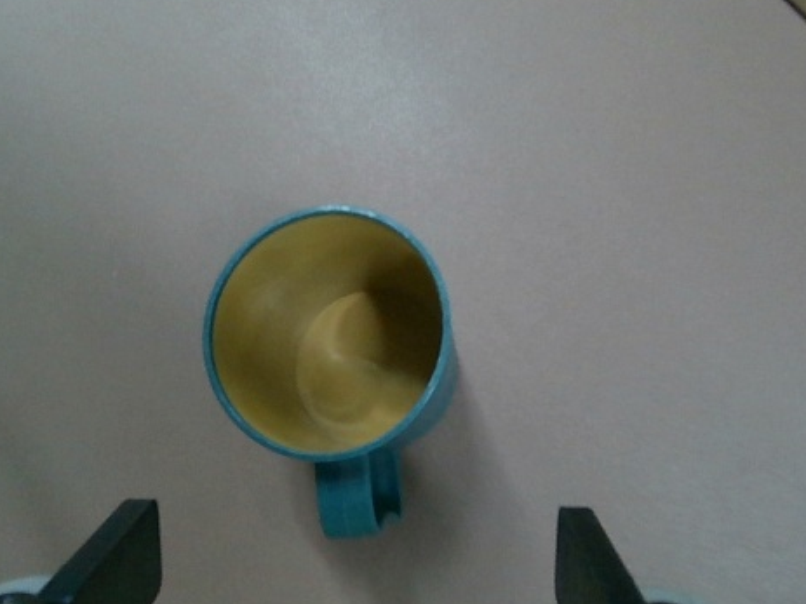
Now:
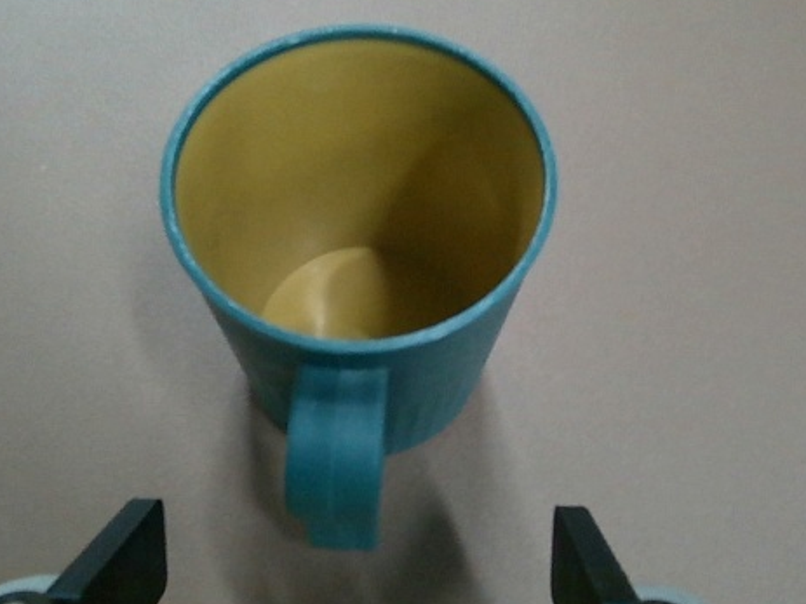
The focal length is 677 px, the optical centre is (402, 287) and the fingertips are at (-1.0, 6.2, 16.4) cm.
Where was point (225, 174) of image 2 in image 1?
[243, 321]
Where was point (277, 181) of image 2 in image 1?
[281, 292]
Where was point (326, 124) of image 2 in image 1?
[304, 253]
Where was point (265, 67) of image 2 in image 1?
[251, 255]
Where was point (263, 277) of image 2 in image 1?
[288, 350]
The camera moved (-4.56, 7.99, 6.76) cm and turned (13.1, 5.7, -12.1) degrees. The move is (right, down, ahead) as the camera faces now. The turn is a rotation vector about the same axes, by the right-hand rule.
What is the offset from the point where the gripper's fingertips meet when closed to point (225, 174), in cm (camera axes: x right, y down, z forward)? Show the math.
Match in image 1: (243, 321)
Lens distortion: small
With the camera's turn undone = (243, 321) rotated by (-13.1, -5.7, 12.1) degrees = (143, 439)
Shift in y = 439 - 174 = 265 px
Pixels from centre = 439 - 287 = 152 px
Depth = (focal length * move down - pixels from centre * move ahead) / shift = (677 * 7.99 - 152 * 6.76) / 265 = (5409.23 - 1027.52) / 265 = 4381.71 / 265 = 16.5 cm
Right of the camera = (x - centre x) * depth / focal length = (225 - 402) * 16.5 / 677 = -4.3 cm
Down from the camera = (y - centre y) * depth / focal length = (174 - 287) * 16.5 / 677 = -2.8 cm
From the fingertips = (right, down, depth) - fingertips = (-4.3, -2.8, 16.5) - (-1.0, 6.2, 16.4) = (-3.3, -9.0, 0.1) cm
Between the fingers? no
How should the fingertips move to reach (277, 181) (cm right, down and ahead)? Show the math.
Match in image 1: (281, 292)
Lens distortion: small
With the camera's turn undone = (281, 292) rotated by (-13.1, -5.7, 12.1) degrees = (191, 416)
Shift in y = 416 - 181 = 235 px
Pixels from centre = 416 - 287 = 129 px
Depth = (focal length * move down - pixels from centre * move ahead) / shift = (677 * 7.99 - 129 * 6.76) / 235 = (5409.23 - 872.04) / 235 = 4537.19 / 235 = 19.3 cm
Right of the camera = (x - centre x) * depth / focal length = (277 - 402) * 19.3 / 677 = -3.6 cm
Down from the camera = (y - centre y) * depth / focal length = (181 - 287) * 19.3 / 677 = -3.0 cm
From the fingertips = (right, down, depth) - fingertips = (-3.6, -3.0, 19.3) - (-1.0, 6.2, 16.4) = (-2.6, -9.2, 2.9) cm
Between the fingers? no
